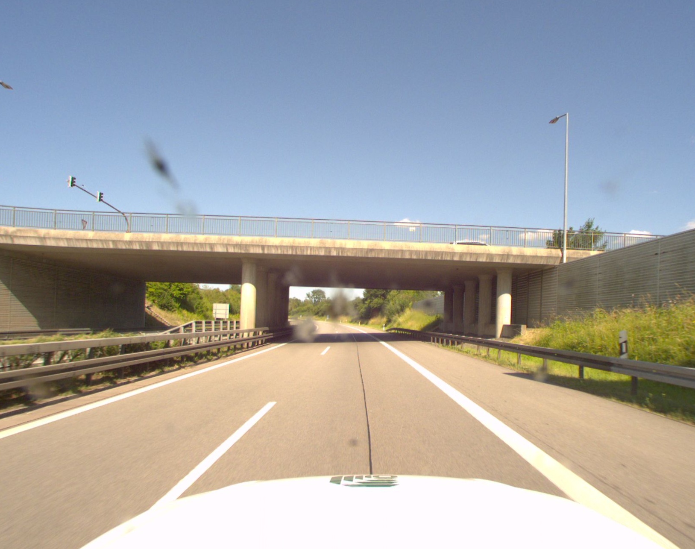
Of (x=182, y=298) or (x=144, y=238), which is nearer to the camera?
(x=144, y=238)

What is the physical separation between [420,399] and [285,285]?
34.3 m

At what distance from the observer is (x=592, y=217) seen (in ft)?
162

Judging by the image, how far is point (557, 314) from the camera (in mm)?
24010

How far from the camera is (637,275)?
1753 centimetres

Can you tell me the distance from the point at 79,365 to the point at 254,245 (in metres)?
15.8

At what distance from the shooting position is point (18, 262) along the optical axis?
27.5m

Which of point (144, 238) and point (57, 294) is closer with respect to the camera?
point (144, 238)

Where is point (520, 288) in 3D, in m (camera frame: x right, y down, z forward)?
(12.54, 1.06, 29.56)

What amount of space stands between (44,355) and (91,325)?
101ft

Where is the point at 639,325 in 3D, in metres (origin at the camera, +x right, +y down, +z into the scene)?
(10.47, 1.82, 14.46)

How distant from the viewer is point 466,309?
3388 centimetres

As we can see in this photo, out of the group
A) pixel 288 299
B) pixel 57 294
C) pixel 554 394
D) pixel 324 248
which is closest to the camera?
pixel 554 394

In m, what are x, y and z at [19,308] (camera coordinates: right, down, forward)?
(-21.30, 2.26, 27.42)

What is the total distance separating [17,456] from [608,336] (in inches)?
672

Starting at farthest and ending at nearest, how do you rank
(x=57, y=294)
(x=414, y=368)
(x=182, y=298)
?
(x=182, y=298) > (x=57, y=294) > (x=414, y=368)

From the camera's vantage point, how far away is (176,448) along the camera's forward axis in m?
5.06

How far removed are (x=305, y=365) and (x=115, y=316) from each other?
3092 centimetres

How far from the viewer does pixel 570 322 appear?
64.6 ft

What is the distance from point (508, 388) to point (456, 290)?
2959 cm

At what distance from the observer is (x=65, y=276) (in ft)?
105

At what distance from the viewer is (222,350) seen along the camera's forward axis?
67.0 ft

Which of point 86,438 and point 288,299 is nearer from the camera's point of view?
point 86,438
